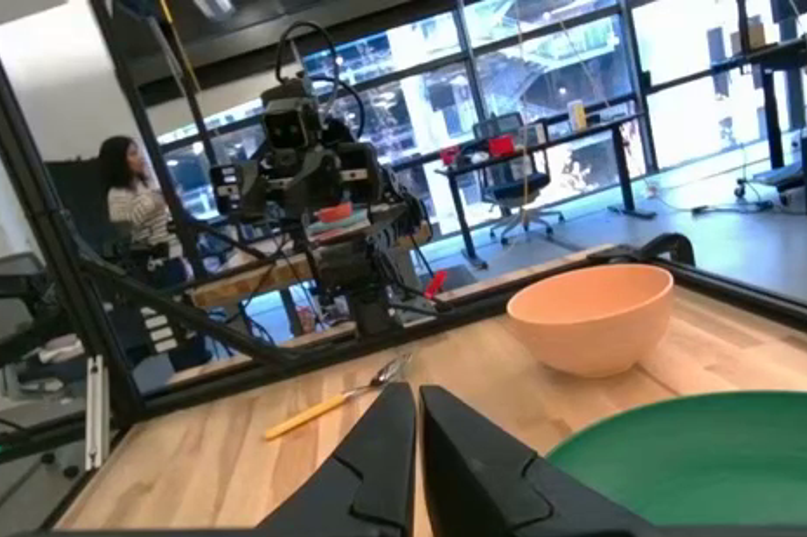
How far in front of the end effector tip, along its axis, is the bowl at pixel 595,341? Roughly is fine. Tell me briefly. 35 centimetres.
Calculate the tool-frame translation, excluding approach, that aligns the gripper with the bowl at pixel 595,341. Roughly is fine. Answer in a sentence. You'd move 18 centimetres right and 14 centimetres down.
